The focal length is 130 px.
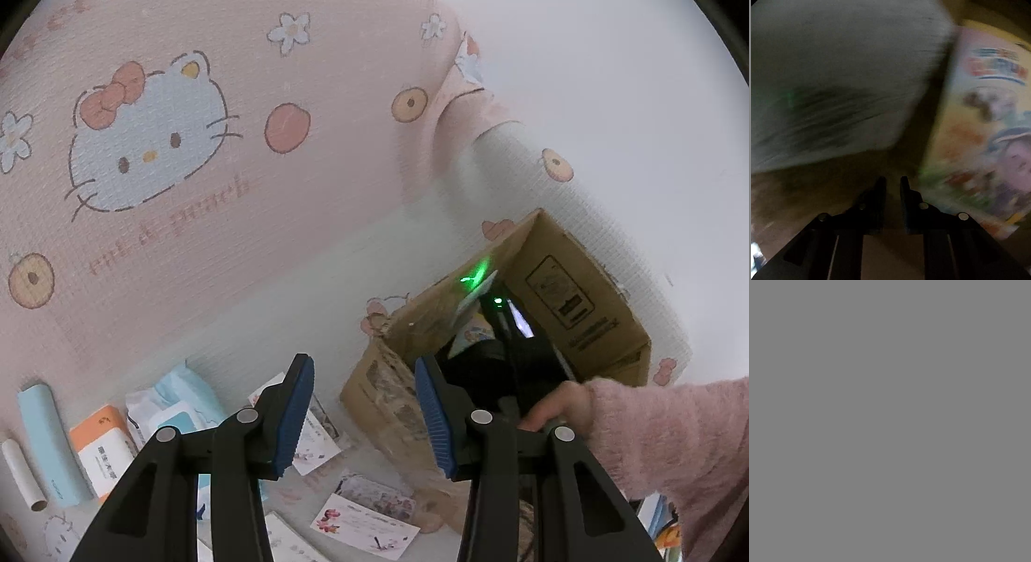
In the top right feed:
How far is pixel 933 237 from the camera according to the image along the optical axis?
0.048 meters

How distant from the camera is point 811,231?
0.158 feet

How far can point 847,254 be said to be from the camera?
39mm

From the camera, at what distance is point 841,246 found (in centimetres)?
4.3

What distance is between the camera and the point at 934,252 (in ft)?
0.132
